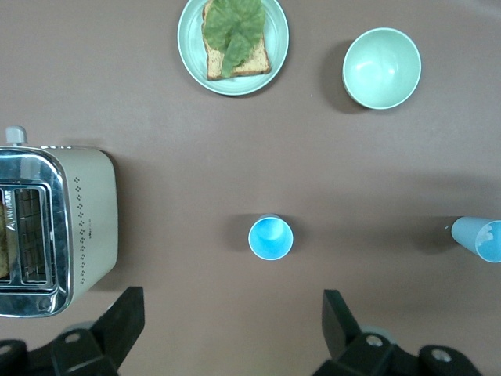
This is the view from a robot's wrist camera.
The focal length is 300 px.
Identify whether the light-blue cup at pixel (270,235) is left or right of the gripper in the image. Right
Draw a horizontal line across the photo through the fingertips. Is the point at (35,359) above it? No
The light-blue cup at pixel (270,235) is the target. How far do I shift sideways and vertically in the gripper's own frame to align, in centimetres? 4.4 cm to the right, 6.2 cm down
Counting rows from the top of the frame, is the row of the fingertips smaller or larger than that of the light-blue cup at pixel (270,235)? Larger
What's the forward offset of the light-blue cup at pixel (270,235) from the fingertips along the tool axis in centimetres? 43.1 cm
